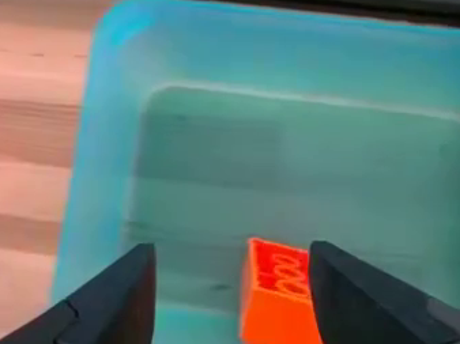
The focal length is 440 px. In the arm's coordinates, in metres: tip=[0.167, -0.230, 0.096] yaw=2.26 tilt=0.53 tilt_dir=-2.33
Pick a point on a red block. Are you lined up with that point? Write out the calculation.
Red block: at (281, 295)
Where the gripper would land: (233, 259)
Gap right in the picture ≈ 0.018 m
Gap up in the picture ≈ -0.013 m
Picture right, in the arm's axes = (cos(yaw), sin(yaw)) = (cos(2.26), sin(2.26)) = (-0.636, 0.772)
Picture up, in the arm's axes = (-sin(yaw), cos(yaw)) = (-0.772, -0.636)
Move = gap right × picture right + gap up × picture up = 0.018 × (-0.636, 0.772) + (-0.013) × (-0.772, -0.636) = (-0.001, 0.022) m
Target = tip + move = (0.167, -0.230) + (-0.001, 0.022) = (0.166, -0.208) m
Length of the move = √((-0.001)² + 0.022²) = 0.022 m
Lined up (within 0.02 m)? 0.022 ≥ 0.02, so no
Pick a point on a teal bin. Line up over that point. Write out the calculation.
Teal bin: at (324, 101)
Where the gripper would land: (233, 259)
Gap right in the picture ≈ 0.047 m
Gap up in the picture ≈ 0.079 m
Picture right, in the arm's axes = (cos(yaw), sin(yaw)) = (cos(2.26), sin(2.26)) = (-0.636, 0.772)
Picture up, in the arm's axes = (-sin(yaw), cos(yaw)) = (-0.772, -0.636)
Move = gap right × picture right + gap up × picture up = 0.047 × (-0.636, 0.772) + 0.079 × (-0.772, -0.636) = (-0.091, -0.014) m
Target = tip + move = (0.167, -0.230) + (-0.091, -0.014) = (0.076, -0.244) m
Length of the move = √((-0.091)² + (-0.014)²) = 0.092 m
Already lined up (within 0.02 m)? 0.092 ≥ 0.02, so no
